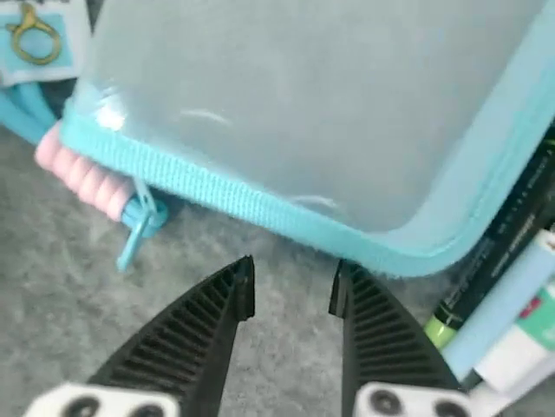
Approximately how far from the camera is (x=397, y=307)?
106mm

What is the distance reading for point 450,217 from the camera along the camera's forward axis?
0.415ft

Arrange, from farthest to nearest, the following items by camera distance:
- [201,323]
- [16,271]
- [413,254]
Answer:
[16,271] → [413,254] → [201,323]

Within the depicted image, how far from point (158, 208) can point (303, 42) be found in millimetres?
69

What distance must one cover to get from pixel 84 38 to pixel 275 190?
0.075m

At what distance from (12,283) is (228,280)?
0.275 feet

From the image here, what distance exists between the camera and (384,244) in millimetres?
118

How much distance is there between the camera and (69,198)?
0.133 metres

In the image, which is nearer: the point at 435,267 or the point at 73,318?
the point at 435,267

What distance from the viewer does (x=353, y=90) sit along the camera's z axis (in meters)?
0.126

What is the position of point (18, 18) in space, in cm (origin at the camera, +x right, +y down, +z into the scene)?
(-7.8, -5.6, 11.3)

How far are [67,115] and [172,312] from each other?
0.200 ft

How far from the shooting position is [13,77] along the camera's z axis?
11.4cm

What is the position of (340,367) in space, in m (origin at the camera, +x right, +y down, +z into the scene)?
(0.021, 0.062, 0.153)

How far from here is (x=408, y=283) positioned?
0.144 meters

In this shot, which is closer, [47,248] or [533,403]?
[47,248]

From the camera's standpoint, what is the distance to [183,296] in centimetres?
10.6

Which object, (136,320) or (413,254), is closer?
(413,254)

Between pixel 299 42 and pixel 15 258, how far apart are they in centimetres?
12.3

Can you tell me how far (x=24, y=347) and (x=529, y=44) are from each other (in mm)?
207

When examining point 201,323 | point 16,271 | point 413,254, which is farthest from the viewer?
point 16,271

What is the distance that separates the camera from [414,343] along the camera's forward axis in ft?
0.306

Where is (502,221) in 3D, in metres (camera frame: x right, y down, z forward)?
(0.073, 0.004, 0.133)
